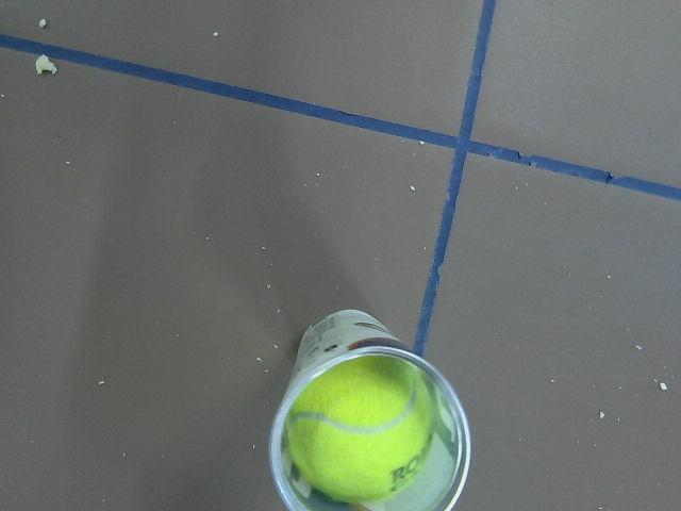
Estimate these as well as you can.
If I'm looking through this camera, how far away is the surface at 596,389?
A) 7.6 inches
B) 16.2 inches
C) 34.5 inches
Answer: B
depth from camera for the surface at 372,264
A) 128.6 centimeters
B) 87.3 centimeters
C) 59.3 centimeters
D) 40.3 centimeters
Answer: D
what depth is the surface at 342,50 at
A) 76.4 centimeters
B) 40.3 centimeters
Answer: B
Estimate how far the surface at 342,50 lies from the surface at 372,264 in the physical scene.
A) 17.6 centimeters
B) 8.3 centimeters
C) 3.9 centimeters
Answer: A
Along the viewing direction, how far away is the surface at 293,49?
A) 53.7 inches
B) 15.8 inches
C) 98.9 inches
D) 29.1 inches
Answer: B
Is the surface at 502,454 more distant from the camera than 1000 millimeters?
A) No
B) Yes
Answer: A
